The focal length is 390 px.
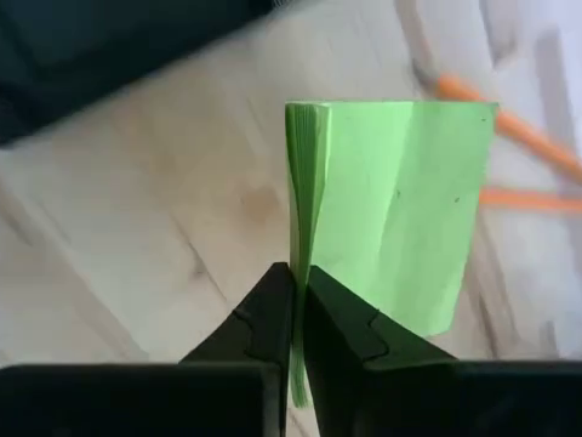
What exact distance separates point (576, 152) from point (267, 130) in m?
0.192

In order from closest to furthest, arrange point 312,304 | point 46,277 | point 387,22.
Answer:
point 312,304, point 46,277, point 387,22

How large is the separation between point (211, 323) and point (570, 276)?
0.779 ft

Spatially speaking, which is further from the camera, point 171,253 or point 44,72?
point 171,253

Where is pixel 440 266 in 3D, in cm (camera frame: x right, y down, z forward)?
(5.0, 1.6, 13.7)

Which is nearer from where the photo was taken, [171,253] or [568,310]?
[171,253]

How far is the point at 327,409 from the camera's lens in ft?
0.251

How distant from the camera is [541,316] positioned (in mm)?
272

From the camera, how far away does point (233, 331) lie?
67 millimetres

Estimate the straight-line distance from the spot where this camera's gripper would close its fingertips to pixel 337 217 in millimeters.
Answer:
22

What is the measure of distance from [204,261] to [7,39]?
11.2 cm

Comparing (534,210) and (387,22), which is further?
(534,210)

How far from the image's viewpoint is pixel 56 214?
151 mm

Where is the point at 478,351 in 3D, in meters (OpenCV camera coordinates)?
(0.120, 0.086, 0.263)

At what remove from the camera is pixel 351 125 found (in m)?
0.111

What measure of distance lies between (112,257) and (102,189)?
0.097 feet

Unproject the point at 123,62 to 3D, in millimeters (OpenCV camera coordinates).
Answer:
(-63, -58, 142)

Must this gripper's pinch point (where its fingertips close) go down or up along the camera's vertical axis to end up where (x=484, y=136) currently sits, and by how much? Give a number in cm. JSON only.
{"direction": "up", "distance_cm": 4.4}

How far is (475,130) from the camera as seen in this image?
0.429 feet

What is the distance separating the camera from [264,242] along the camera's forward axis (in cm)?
18.7

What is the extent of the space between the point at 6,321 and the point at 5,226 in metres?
0.041

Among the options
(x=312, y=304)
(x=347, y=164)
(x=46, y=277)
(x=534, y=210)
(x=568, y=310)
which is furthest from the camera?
(x=568, y=310)

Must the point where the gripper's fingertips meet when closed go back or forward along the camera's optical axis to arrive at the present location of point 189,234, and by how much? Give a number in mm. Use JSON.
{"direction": "forward", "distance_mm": 63}

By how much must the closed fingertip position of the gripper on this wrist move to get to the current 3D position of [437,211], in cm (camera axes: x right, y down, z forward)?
(4.4, -2.0, 2.1)

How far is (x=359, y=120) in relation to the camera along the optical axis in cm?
11.2

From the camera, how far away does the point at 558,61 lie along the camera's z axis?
21.9cm

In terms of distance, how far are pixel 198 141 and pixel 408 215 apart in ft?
0.293
